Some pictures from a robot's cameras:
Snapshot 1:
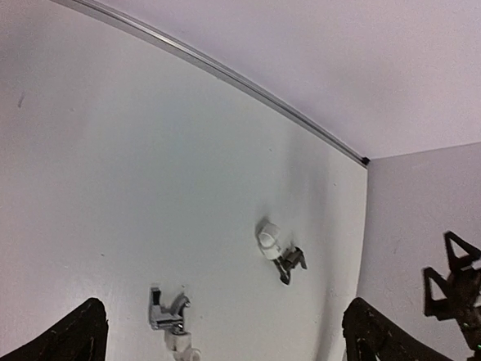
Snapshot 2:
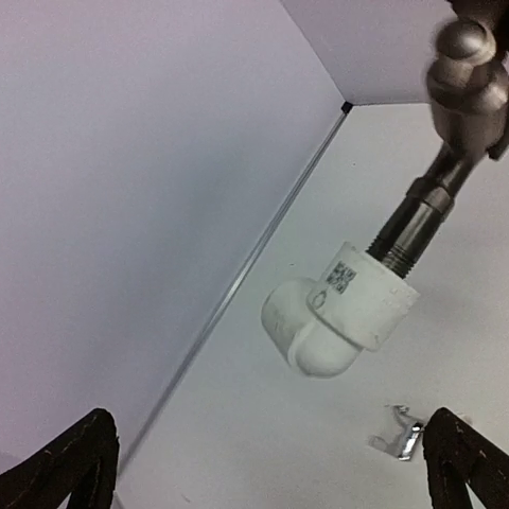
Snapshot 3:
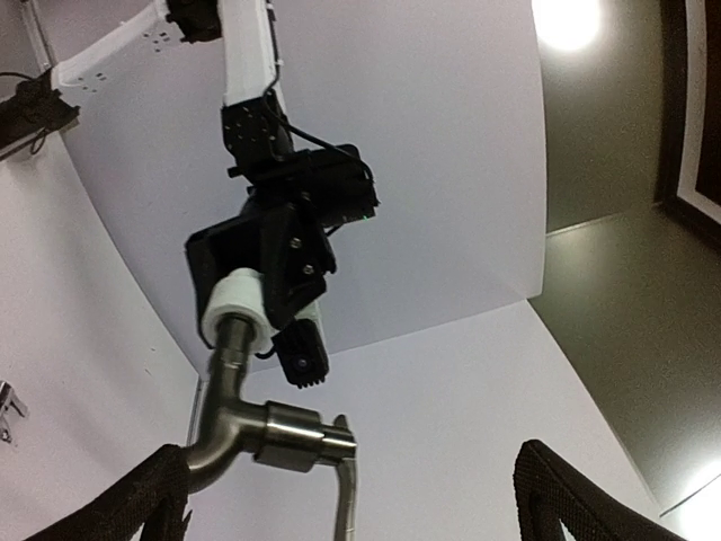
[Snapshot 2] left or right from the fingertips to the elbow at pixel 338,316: right
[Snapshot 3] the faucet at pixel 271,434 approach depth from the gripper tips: 4 cm
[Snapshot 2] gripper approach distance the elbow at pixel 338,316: 4 cm
